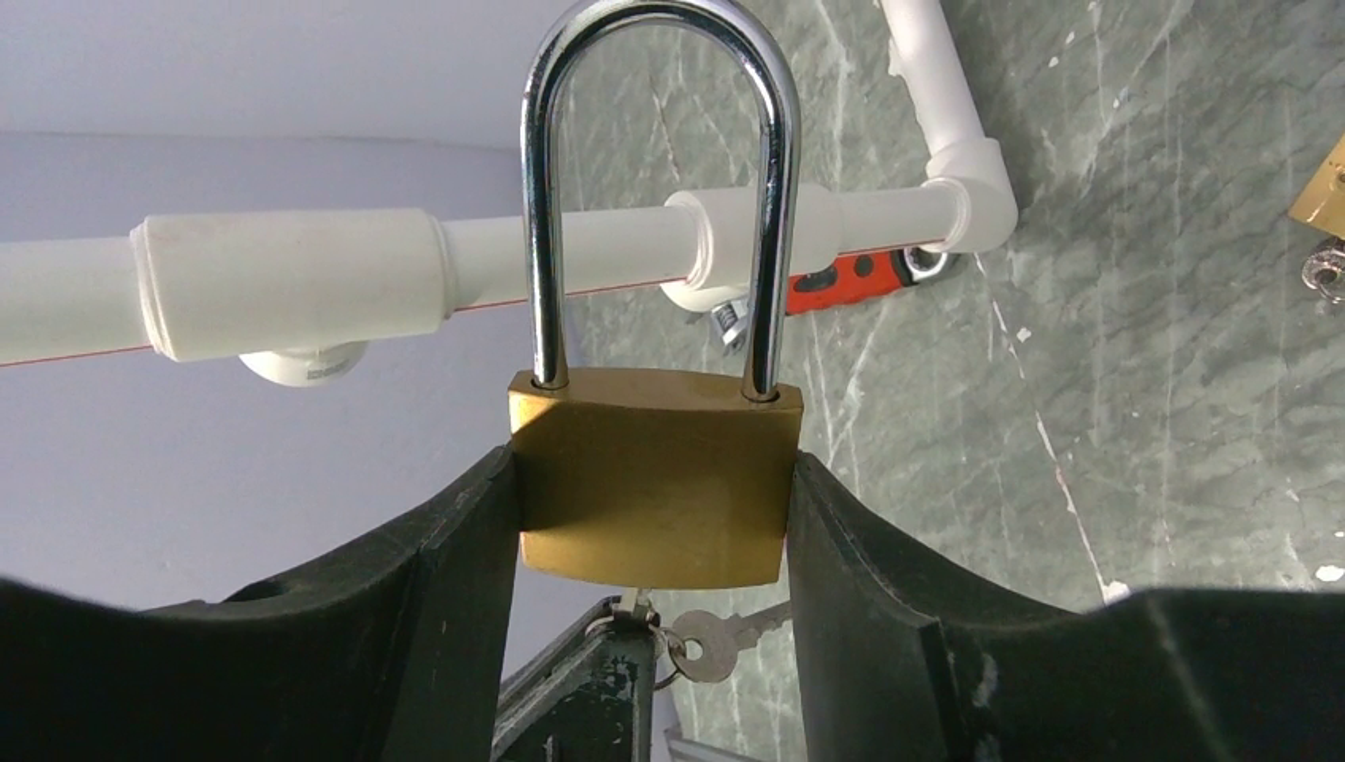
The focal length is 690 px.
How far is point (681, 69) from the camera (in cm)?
54.4
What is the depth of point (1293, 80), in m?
0.234
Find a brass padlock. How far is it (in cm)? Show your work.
Pixel: (655, 451)
Opposite edges: (530, 294), (784, 294)
Size in pixels = 784 - 530 = 254 px
Real size ≈ 4.5 cm
Distance from the camera = focal length * real size / size in pixels = 690 * 4.5 / 254 = 12.2 cm
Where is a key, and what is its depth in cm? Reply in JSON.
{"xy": [725, 635], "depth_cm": 18.1}
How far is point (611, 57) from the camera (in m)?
0.636
